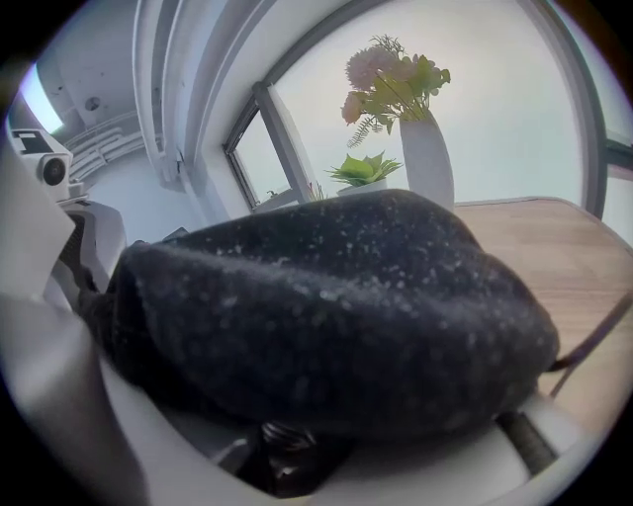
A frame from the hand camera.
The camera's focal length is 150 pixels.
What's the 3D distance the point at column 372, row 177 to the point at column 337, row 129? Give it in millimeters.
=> 763
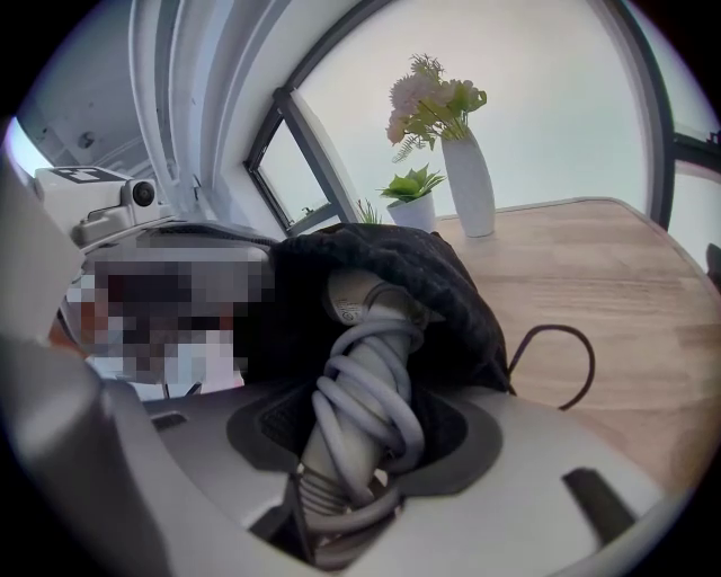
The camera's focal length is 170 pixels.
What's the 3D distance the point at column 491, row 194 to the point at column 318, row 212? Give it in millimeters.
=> 1303
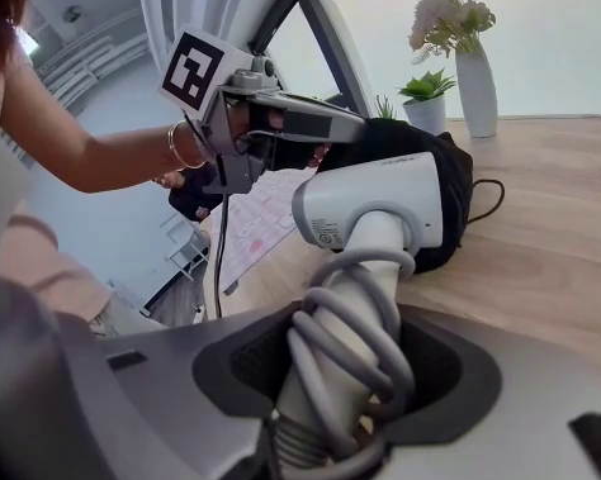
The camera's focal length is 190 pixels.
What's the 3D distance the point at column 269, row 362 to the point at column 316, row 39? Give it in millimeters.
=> 1453
